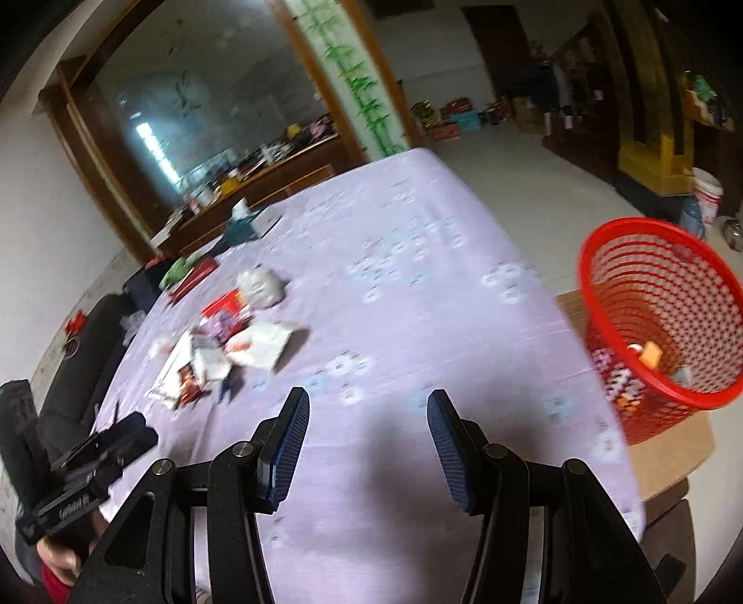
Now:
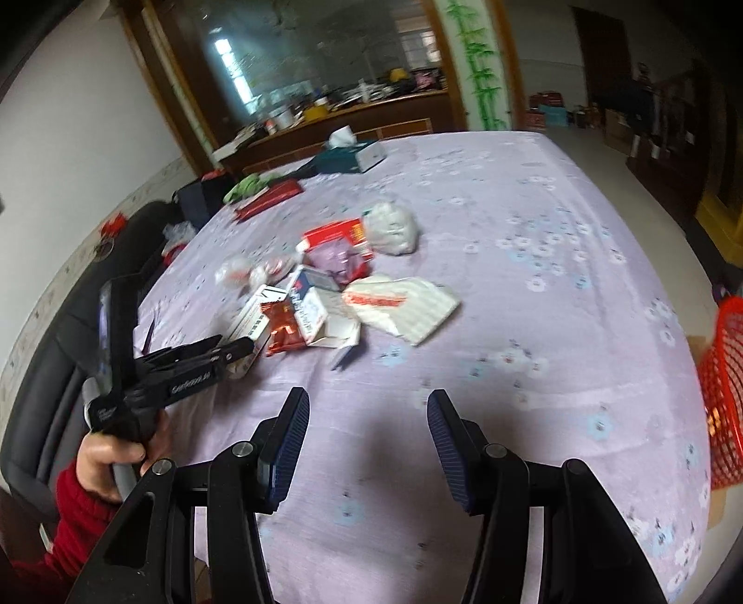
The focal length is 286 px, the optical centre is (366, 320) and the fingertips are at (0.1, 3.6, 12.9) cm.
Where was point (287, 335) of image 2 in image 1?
[193, 386]
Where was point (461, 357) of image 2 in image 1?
[305, 373]
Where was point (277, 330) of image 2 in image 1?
[185, 385]
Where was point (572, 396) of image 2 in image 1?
[395, 382]
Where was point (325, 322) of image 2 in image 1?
[205, 371]
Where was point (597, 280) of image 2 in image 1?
[435, 270]
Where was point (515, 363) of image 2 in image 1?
[344, 367]
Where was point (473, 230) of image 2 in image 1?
[331, 264]
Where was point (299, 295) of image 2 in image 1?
[193, 357]
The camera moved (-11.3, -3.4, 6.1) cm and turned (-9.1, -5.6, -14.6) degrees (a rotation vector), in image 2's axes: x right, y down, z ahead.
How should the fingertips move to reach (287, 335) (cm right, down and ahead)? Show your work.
In image 1: (193, 386)
Lens distortion: too large to triangulate
Depth ≈ 25.8 cm
Right of the camera ≈ -7.3 cm
Down from the camera ≈ 1.4 cm
Offset = (right, down, depth) − fingertips = (-7.3, 1.4, 25.8) − (0.1, 3.6, 12.9) = (-7.4, -2.2, 12.9) cm
If I closed now, would that point be between the fingertips? no
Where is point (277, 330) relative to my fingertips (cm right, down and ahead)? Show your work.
In image 1: (185, 385)
Lens distortion: too large to triangulate
Depth ≈ 25.9 cm
Right of the camera ≈ -8.3 cm
Down from the camera ≈ 1.0 cm
Offset = (right, down, depth) − fingertips = (-8.3, 1.0, 25.9) − (0.1, 3.6, 12.9) = (-8.4, -2.6, 13.0) cm
If I closed now, would that point be between the fingertips? no
